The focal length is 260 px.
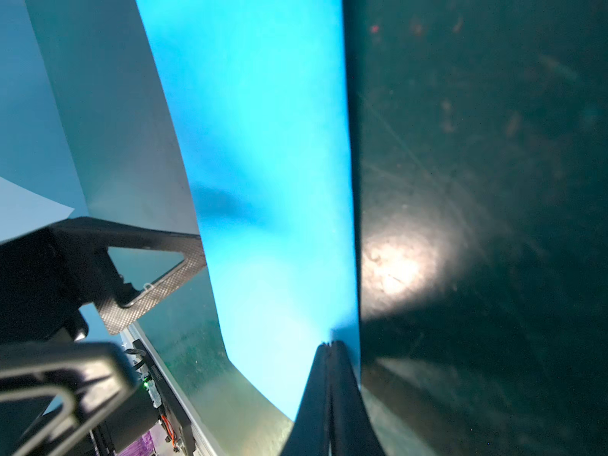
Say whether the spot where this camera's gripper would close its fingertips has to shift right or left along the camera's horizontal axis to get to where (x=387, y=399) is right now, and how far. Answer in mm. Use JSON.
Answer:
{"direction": "right", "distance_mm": 21}

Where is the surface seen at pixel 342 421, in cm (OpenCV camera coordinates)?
(1.0, 4.3, 6.4)

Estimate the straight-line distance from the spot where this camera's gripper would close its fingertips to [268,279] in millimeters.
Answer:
37

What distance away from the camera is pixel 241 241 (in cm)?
11.9

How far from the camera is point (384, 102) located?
0.060 meters

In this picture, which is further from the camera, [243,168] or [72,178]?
[72,178]

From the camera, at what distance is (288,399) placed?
0.132 metres

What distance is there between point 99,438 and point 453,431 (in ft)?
1.428

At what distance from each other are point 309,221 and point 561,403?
7.2 centimetres

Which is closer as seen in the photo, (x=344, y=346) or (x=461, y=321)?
(x=461, y=321)

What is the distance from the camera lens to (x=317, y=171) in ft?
0.252

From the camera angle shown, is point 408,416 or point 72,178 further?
point 72,178

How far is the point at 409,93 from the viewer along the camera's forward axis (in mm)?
55

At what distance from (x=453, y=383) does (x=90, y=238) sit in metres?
0.172

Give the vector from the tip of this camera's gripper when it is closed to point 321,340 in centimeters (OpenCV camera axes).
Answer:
(0.0, -0.5, 0.3)

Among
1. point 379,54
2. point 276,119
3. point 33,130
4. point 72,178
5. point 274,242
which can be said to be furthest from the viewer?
point 72,178

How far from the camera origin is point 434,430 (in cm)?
7.6

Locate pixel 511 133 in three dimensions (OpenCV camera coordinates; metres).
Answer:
(0.039, -0.017, 0.044)

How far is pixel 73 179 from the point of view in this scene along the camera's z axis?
50.2 cm

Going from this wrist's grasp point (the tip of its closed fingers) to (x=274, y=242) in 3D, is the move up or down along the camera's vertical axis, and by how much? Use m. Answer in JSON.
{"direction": "up", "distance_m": 0.040}

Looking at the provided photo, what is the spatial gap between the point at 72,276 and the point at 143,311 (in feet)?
0.127

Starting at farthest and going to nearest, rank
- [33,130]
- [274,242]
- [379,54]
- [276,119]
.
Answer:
1. [33,130]
2. [274,242]
3. [276,119]
4. [379,54]

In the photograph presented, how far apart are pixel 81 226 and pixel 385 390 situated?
6.38 inches

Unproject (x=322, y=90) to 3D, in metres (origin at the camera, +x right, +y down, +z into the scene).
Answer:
(0.005, -0.035, 0.067)

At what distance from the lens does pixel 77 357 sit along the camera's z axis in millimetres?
67

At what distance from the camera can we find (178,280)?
0.155 meters
